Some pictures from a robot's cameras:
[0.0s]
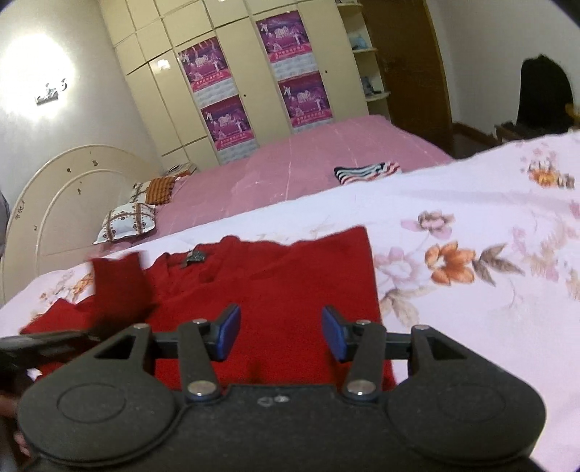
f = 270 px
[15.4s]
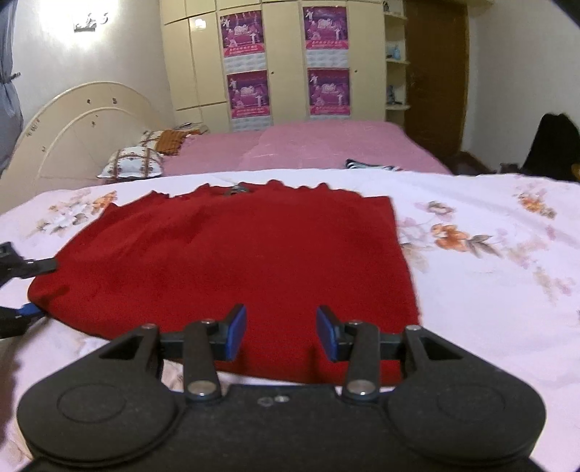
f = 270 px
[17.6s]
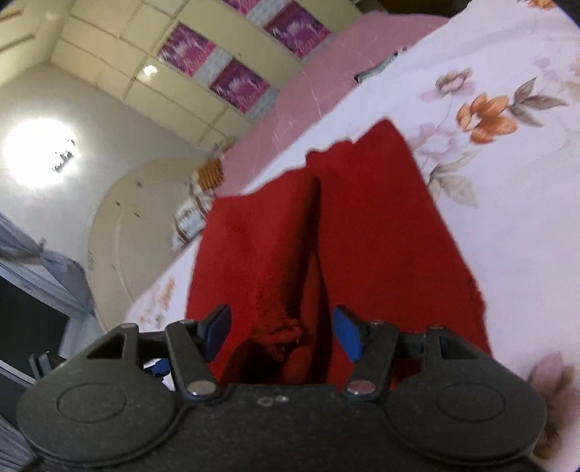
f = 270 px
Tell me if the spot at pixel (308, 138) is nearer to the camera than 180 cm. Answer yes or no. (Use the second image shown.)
Yes.
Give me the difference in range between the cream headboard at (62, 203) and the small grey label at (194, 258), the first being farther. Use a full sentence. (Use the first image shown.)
Subtracting the depth of the small grey label at (194, 258) from that of the cream headboard at (62, 203) gives 83.9 cm.
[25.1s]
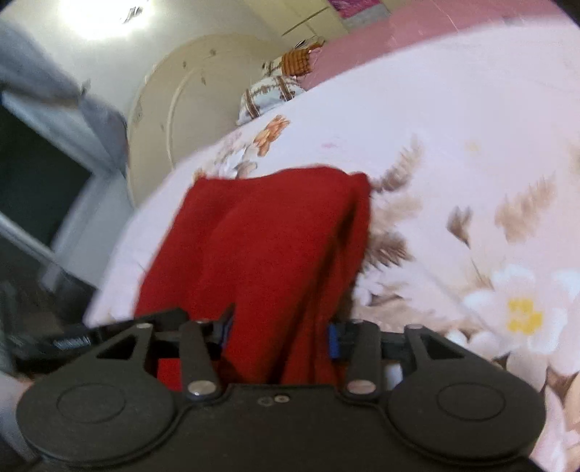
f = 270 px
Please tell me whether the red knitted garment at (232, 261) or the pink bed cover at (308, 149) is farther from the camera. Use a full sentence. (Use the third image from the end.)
Comparing how far the red knitted garment at (232, 261) and the pink bed cover at (308, 149) are from the camera, the farther is the pink bed cover.
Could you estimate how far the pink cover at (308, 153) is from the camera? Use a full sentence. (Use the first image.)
Relative to the camera, the pink cover at (308, 153) sits at a depth of 133.1 cm.
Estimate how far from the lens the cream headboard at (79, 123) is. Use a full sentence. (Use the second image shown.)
Along the camera's viewing axis, the cream headboard at (79, 123) is 113.4 cm out.
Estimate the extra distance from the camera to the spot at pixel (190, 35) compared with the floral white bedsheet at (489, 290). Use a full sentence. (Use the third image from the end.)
Depth-wise, the spot at pixel (190, 35) exceeds the floral white bedsheet at (489, 290) by 162.0 cm.
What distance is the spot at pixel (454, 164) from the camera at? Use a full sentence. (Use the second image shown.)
The spot at pixel (454, 164) appears at a camera distance of 253.0 cm.
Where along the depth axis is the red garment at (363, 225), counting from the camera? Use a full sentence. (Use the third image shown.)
Measured from the camera, the red garment at (363, 225) is 18.6 cm away.
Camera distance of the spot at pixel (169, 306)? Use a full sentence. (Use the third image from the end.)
The image puts the spot at pixel (169, 306) at a depth of 18.2 cm.
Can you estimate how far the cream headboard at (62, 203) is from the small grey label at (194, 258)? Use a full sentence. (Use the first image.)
Measured in 3D, the distance from the small grey label at (194, 258) to the cream headboard at (62, 203) is 150.1 cm.
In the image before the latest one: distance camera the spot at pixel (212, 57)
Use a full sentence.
Looking through the camera, the spot at pixel (212, 57) is about 187.6 cm away.
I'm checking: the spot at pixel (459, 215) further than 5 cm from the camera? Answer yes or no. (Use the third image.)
Yes.
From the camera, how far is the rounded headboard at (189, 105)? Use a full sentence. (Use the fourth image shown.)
The rounded headboard at (189, 105) is at a depth of 126.7 cm.
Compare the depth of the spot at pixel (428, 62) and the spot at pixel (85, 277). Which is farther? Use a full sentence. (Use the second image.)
Of the spot at pixel (428, 62) and the spot at pixel (85, 277), the more distant from the viewpoint is the spot at pixel (428, 62).
